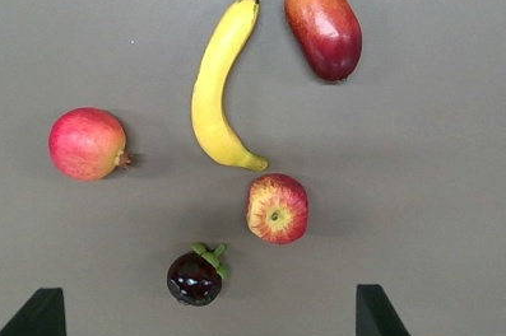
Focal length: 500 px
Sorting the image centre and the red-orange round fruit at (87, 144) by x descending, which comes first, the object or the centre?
The centre

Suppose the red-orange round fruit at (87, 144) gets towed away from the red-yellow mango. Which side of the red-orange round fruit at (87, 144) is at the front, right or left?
Left

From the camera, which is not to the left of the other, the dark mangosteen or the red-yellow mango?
The red-yellow mango

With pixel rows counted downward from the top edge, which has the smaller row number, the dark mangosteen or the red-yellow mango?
The red-yellow mango

